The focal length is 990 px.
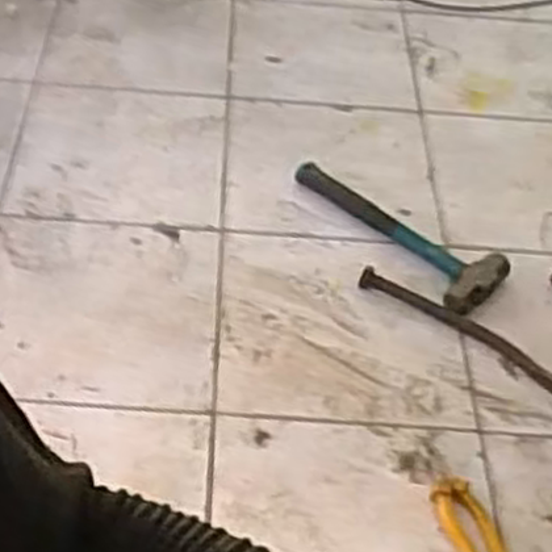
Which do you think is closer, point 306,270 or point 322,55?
point 306,270

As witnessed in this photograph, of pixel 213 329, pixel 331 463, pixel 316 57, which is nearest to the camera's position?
pixel 331 463

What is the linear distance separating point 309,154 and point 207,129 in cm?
16.5

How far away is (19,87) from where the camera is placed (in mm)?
1586

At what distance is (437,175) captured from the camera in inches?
59.01

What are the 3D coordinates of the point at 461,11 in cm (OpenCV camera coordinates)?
(34.9, -49.8, 187.2)

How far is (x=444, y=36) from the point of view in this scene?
1.816 metres

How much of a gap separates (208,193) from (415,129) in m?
0.376

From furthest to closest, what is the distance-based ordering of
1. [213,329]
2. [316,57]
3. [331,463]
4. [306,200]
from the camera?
[316,57] → [306,200] → [213,329] → [331,463]

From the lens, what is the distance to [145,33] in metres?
1.753

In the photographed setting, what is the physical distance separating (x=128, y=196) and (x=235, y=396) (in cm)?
39.2

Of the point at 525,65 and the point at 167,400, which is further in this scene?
the point at 525,65

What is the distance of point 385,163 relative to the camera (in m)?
1.523

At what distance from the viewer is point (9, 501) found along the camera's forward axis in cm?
34.5

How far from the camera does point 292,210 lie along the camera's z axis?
142.3 centimetres

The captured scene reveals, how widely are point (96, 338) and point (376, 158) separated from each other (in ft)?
1.833

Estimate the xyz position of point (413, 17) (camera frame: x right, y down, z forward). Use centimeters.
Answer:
(25.7, -48.4, 186.0)

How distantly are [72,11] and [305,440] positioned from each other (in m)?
1.023

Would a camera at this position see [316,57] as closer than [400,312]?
No

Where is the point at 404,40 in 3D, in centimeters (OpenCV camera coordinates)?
(23.4, -43.2, 181.8)

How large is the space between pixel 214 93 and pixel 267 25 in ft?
0.893

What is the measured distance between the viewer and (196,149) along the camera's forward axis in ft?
4.967

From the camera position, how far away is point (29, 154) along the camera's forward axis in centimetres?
146.3
